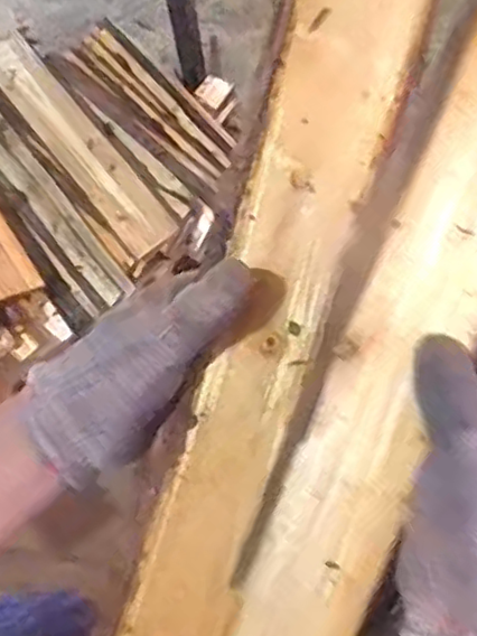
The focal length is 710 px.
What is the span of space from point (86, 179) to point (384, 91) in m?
0.827

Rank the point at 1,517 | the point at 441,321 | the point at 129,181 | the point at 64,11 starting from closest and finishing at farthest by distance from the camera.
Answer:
the point at 441,321, the point at 1,517, the point at 129,181, the point at 64,11

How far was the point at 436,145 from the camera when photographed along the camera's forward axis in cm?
32.9

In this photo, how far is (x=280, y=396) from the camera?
39.0 cm

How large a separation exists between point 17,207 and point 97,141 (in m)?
0.175

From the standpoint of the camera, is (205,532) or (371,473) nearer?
(371,473)

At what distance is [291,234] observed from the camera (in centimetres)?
38.1

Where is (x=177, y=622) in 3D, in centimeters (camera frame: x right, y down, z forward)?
(-3.3, 16.7, 39.4)

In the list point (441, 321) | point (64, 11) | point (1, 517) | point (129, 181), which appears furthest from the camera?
point (64, 11)

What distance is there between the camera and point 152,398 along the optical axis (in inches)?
14.41

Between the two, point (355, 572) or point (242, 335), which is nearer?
point (355, 572)

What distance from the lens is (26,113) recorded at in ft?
3.905

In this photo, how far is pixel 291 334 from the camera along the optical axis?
386mm

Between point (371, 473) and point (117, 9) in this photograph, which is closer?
point (371, 473)

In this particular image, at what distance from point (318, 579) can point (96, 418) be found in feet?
0.454

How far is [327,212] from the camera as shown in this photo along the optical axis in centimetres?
38.4

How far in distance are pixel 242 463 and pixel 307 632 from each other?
0.092m

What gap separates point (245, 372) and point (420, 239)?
118 mm

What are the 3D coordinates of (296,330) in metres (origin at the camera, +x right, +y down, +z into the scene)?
(0.032, 0.007, 0.386)

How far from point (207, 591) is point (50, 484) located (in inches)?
4.10

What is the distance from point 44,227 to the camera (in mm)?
1090

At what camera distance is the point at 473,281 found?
0.330 meters

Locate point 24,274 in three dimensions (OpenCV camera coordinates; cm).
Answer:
(-30.8, -6.2, 103.4)
